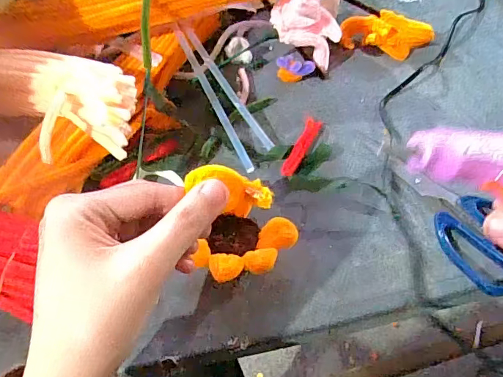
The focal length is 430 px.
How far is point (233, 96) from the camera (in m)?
0.403
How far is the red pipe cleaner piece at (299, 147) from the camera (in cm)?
38.2
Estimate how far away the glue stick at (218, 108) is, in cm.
39.9
